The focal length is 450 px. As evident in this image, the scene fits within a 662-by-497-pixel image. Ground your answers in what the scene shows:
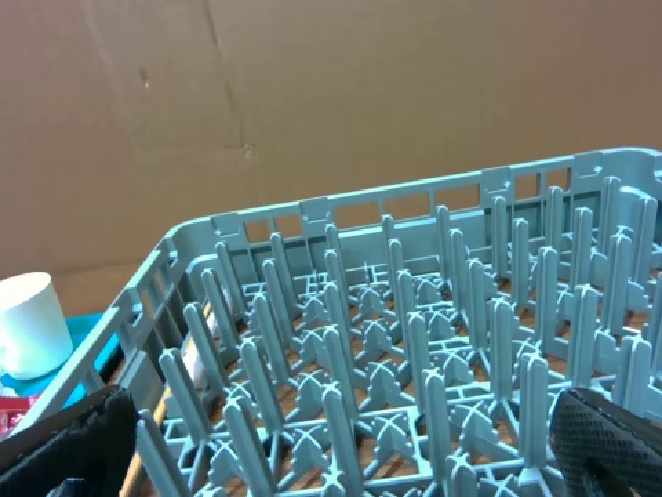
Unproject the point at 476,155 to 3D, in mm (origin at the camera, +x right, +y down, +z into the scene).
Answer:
(194, -124, 591)

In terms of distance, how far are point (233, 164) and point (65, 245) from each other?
285mm

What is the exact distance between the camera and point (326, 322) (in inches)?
16.88

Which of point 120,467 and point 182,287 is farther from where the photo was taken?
point 182,287

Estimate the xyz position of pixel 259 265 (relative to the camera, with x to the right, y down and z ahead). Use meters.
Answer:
(-0.075, 0.018, 0.480)

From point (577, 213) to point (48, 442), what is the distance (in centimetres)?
40.0

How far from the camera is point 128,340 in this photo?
33.2 centimetres

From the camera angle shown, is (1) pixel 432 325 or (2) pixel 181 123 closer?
(1) pixel 432 325

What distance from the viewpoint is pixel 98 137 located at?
0.589 meters

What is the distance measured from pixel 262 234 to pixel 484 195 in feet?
0.769

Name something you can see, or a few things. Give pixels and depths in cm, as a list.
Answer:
- cup (25,325): 40.4 cm

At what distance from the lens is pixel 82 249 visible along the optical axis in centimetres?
66.3

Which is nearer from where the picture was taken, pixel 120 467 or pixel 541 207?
pixel 120 467

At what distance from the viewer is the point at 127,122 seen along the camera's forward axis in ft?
1.900

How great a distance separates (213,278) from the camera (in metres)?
0.394

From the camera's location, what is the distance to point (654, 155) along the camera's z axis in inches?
15.76

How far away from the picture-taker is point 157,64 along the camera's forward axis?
54.7cm

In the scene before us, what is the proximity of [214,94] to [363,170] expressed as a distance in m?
0.212
